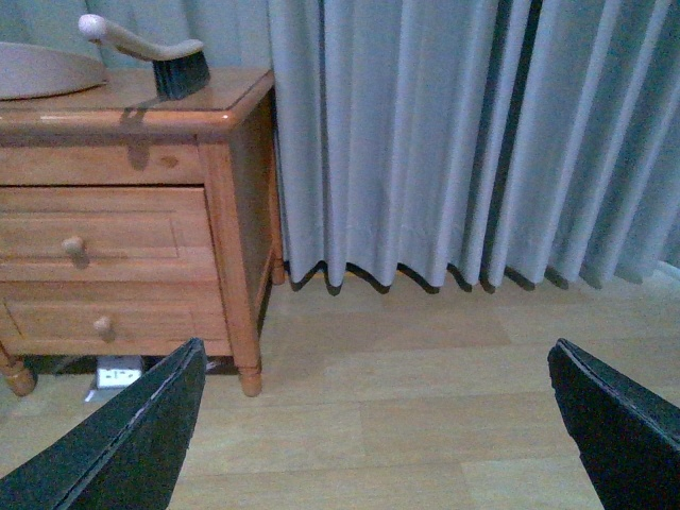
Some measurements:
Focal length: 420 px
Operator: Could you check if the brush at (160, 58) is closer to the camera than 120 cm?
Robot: yep
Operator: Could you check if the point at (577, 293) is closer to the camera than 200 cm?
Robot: yep
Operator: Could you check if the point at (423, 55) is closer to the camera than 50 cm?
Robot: nope
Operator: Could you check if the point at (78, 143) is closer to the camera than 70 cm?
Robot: yep
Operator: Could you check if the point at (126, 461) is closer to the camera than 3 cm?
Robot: nope
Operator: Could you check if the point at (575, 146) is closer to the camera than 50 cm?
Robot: nope
